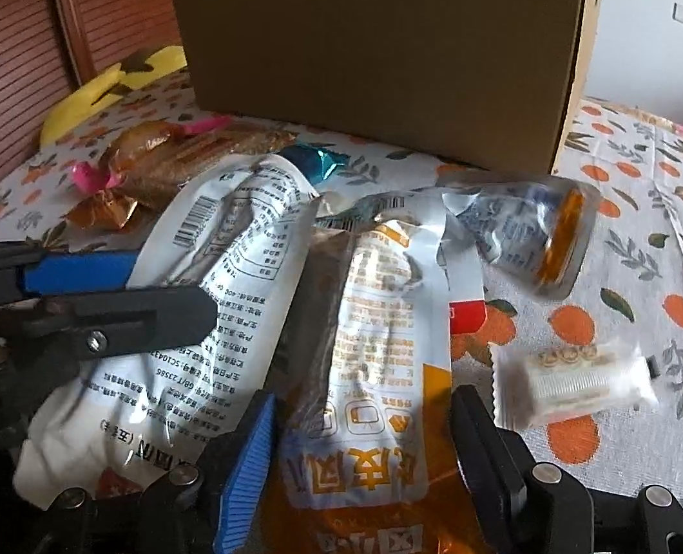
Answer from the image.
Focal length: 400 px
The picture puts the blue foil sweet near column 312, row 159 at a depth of eight inches.
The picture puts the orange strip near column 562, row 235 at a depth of six inches.
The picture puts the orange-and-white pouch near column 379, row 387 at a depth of four inches.
